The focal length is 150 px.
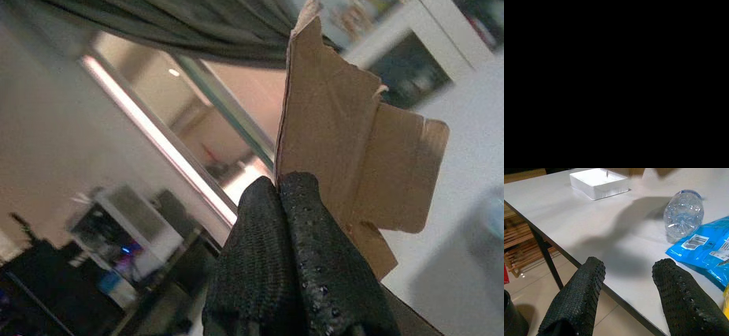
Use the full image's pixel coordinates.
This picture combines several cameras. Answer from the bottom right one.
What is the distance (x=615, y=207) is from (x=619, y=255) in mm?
144

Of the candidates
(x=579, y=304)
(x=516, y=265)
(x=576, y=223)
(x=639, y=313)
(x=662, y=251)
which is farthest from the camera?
(x=516, y=265)

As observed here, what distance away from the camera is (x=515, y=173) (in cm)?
101.6

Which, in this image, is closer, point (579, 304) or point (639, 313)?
point (579, 304)

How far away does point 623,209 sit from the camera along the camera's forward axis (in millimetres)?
302

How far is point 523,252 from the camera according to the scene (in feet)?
3.94

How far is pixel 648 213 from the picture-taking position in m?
0.28

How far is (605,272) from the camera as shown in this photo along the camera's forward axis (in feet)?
0.39

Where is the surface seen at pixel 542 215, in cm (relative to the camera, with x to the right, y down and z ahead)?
(-14.4, -7.0, 30.2)

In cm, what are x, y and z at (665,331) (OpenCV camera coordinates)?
(3.8, 6.3, 12.2)

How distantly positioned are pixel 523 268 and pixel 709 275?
1.26 meters

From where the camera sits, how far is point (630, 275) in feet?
0.57

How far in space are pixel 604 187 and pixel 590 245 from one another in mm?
196

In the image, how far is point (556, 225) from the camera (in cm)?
27.2

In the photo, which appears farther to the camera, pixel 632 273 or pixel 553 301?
pixel 632 273

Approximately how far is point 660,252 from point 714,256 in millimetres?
59

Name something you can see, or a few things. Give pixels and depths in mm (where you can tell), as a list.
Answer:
- dark round bin [508,323]
- bottle [683,213]: 212 mm

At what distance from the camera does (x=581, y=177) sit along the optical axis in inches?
17.11
